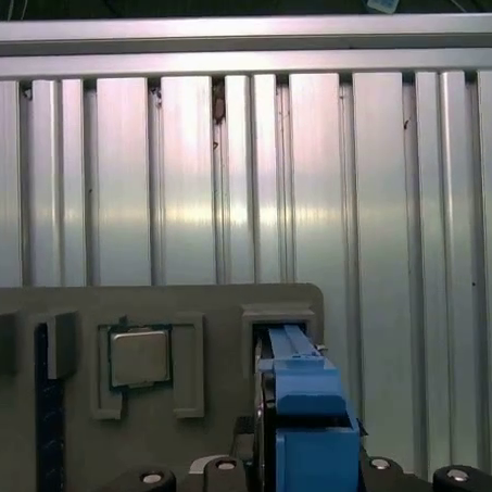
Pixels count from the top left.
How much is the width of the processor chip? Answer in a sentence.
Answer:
The breadth of the processor chip is about 33 millimetres.
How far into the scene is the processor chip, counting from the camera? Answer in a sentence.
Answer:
Seen from the camera, the processor chip lies at a depth of 247 millimetres.
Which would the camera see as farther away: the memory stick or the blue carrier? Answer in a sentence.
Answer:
Of the memory stick and the blue carrier, the one sitting further away is the memory stick.
